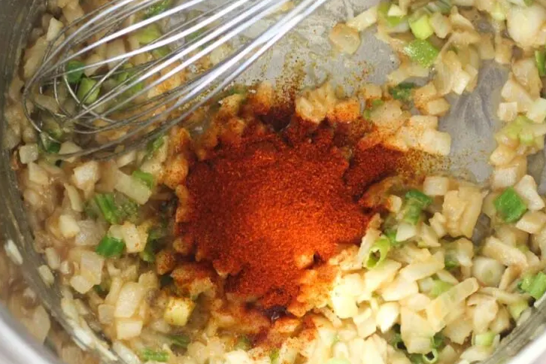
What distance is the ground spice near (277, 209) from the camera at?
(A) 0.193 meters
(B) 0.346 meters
B
